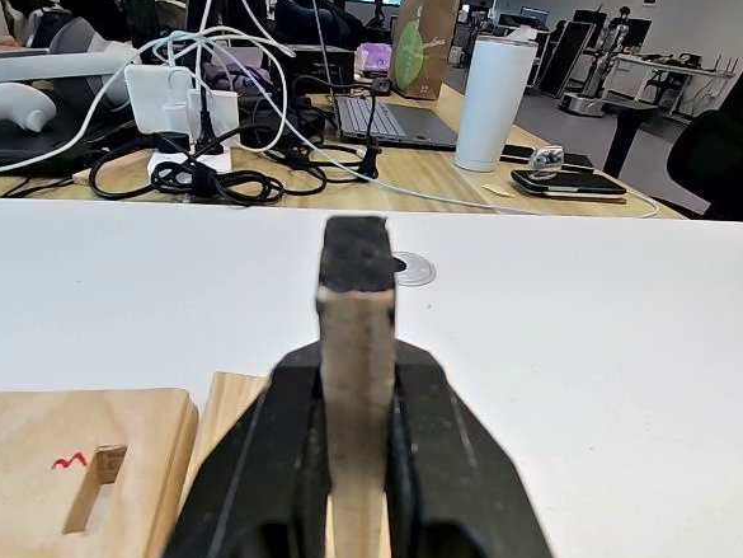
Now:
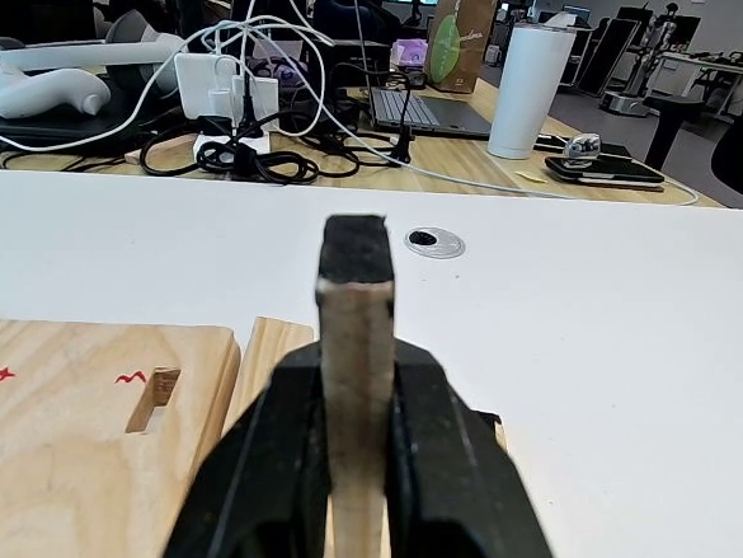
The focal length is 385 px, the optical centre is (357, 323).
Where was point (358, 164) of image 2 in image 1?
[325, 181]
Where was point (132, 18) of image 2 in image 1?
[78, 26]
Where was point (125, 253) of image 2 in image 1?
[69, 294]
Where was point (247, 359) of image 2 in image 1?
[205, 421]
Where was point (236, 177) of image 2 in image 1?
[195, 198]
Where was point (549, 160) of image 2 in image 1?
[515, 173]
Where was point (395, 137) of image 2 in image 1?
[362, 150]
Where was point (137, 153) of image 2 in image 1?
[86, 173]
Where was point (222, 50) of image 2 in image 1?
[176, 61]
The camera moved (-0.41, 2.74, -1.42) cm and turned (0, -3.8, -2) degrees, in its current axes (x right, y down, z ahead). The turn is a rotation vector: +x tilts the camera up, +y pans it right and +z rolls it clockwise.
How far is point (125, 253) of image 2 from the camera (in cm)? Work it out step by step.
Same point in image 1: (69, 294)
Lens distortion: small
Corrected for the turn = (69, 294) rotated by (0, 3.8, 2) degrees = (108, 286)
Disparity in y = 286 - 253 = 33 px
Pixels from centre = 286 - 323 = -37 px
Depth = (focal length × move down - pixels from centre × move ahead) / disparity = (385 × 2.74 - (-37) × (-1.42)) / 33 = (1054.9 - 52.54) / 33 = 1002.36 / 33 = 30.4 cm
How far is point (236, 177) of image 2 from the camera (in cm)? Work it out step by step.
Same point in image 1: (195, 198)
Lens distortion: small
Corrected for the turn = (195, 198) rotated by (0, 3.8, 2) degrees = (229, 196)
Disparity in y = 196 - 177 = 19 px
Pixels from centre = 196 - 323 = -127 px
Depth = (focal length × move down - pixels from centre × move ahead) / disparity = (385 × 2.74 - (-127) × (-1.42)) / 19 = (1054.9 - 180.34) / 19 = 874.56 / 19 = 46.0 cm
